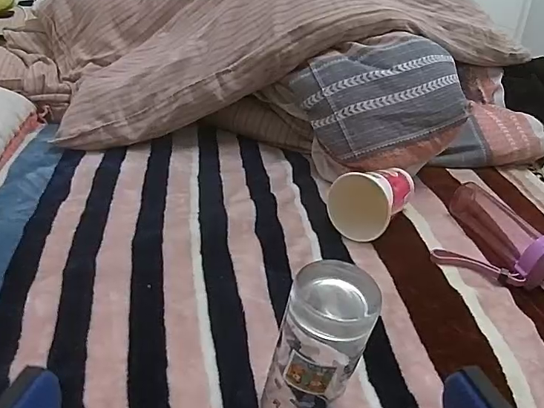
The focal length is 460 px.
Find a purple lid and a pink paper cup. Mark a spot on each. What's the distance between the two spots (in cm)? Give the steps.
Purple lid: pixel (539, 262), depth: about 47.5 cm
Pink paper cup: pixel (368, 197), depth: about 51.5 cm
Offset across the image: about 22.9 cm
Depth offset = 51.5 - 47.5 = 4.0 cm
Total distance = sqrt(offset across the image^2 + depth offset^2) = sqrt(22.9^2 + 4.0^2) = 23.2 cm
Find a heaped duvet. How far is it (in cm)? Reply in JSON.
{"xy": [254, 30], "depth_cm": 66.2}
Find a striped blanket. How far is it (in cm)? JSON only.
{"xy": [142, 328], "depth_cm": 39.4}
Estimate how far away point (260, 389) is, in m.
0.365
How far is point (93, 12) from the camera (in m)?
0.750
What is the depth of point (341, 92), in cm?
62.9
